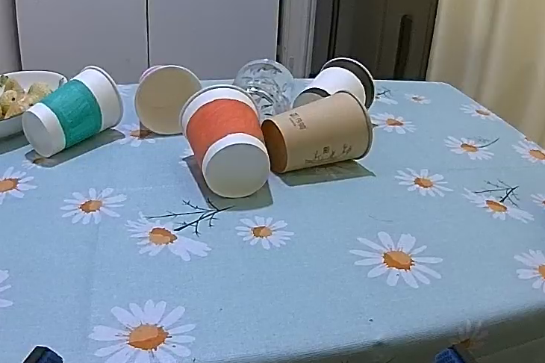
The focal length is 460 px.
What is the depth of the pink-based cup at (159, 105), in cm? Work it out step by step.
Physical size ≈ 7.6 cm
Opposite edges: (148, 131), (178, 66)
Apparent size = √((178 − 148)² + (131 − 66)²) = 72 px
Depth = focal length × physical size / apparent size = 460 × 7.6 / 72 = 48.6 cm
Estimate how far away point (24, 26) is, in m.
1.45
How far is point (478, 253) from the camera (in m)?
0.33
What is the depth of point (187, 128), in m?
0.40
